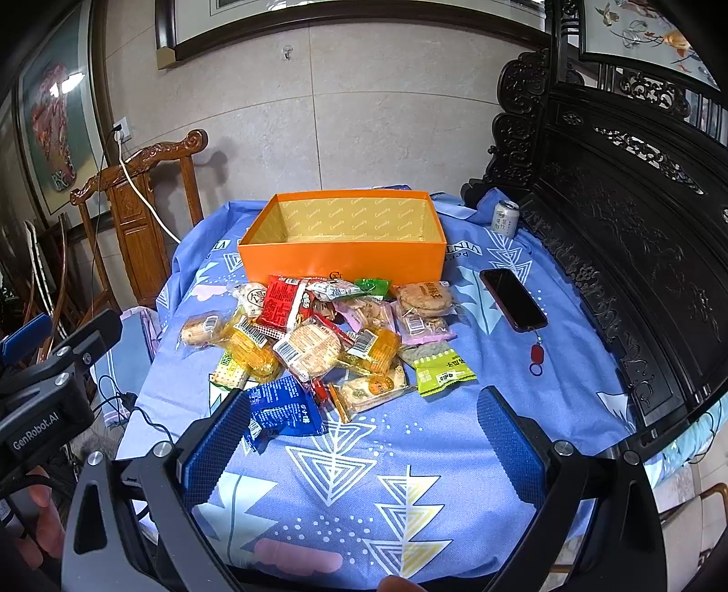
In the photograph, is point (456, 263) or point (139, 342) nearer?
point (456, 263)

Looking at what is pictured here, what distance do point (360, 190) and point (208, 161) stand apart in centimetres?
49.9

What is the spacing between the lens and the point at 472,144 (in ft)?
2.04

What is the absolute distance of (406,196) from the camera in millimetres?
565

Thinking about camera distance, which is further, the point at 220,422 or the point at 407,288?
the point at 407,288

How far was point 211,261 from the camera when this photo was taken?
60.4 centimetres

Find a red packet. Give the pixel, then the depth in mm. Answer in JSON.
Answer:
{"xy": [285, 303], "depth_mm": 409}

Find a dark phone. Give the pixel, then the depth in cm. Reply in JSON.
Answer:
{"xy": [512, 298], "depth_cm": 47.4}

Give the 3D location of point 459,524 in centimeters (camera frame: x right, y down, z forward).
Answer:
(10.6, 24.0, 23.3)

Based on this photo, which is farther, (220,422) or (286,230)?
(286,230)

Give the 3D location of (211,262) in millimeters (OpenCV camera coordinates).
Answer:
(-370, -114, 598)

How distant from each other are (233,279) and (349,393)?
37.4 cm

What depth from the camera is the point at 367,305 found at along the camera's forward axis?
413 mm

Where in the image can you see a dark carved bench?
[637, 255]

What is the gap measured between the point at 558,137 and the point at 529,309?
1.415 feet

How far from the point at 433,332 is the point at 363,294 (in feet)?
0.39

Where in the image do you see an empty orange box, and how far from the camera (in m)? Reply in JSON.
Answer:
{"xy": [346, 260], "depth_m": 0.433}

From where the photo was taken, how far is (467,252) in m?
0.57

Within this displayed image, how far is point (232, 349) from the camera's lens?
0.36m

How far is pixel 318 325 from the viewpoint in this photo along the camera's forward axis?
396mm

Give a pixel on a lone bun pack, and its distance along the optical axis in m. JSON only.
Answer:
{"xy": [200, 330], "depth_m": 0.396}

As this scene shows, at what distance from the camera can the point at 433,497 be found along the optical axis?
10.24 inches

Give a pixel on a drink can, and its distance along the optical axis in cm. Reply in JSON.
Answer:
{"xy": [505, 219], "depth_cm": 59.1}
